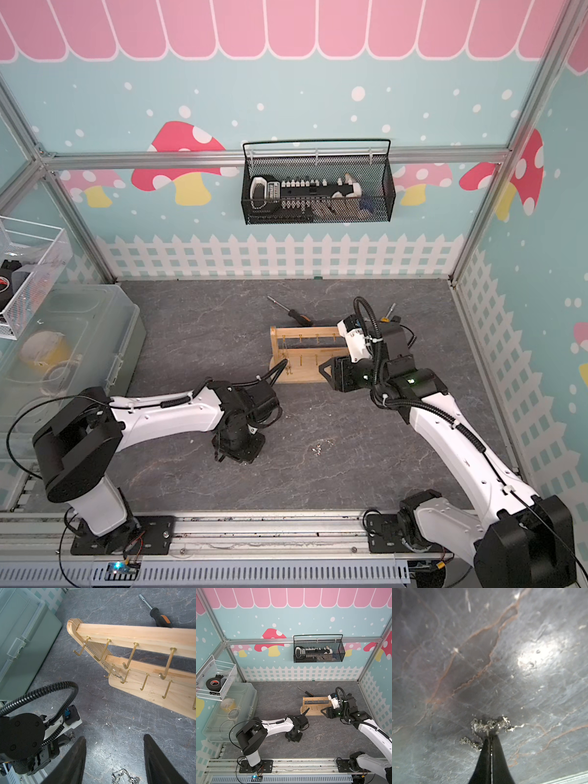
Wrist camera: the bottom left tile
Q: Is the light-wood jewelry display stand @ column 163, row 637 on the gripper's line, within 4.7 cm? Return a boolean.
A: false
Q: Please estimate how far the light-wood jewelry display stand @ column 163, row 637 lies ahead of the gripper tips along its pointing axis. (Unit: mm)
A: approx. 61 mm
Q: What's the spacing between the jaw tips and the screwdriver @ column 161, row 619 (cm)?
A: approx. 31.5 cm
